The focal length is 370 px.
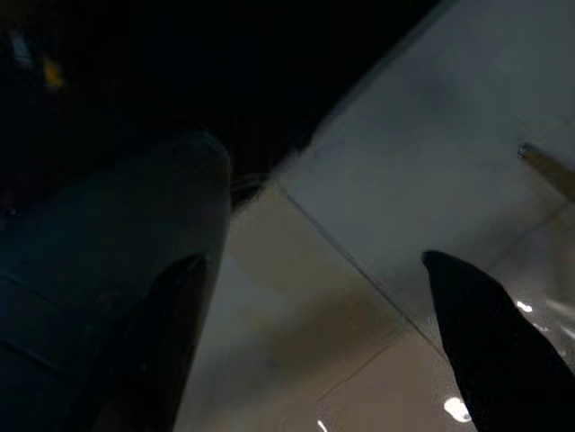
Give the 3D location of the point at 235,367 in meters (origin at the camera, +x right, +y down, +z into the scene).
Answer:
(-0.124, 0.371, 0.866)

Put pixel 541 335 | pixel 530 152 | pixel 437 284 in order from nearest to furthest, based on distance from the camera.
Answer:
1. pixel 541 335
2. pixel 437 284
3. pixel 530 152

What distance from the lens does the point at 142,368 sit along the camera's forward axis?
67 mm

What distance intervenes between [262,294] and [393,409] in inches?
18.39

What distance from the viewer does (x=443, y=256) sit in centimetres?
10.7

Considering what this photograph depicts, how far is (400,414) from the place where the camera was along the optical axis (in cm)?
92.3

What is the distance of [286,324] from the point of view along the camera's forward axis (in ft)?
2.739

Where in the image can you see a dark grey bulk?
(100, 269)

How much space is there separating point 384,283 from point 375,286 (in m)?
0.024

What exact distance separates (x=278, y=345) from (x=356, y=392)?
244 millimetres

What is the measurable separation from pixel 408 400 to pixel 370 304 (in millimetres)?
295

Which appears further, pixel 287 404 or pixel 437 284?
pixel 287 404

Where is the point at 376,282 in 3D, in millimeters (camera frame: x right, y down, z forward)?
(203, 160, 829)

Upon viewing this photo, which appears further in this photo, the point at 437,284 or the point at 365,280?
the point at 365,280

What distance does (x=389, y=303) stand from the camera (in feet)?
2.774

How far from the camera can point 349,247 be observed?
79.3 centimetres

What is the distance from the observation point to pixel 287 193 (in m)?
0.730

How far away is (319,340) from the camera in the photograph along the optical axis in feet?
2.797
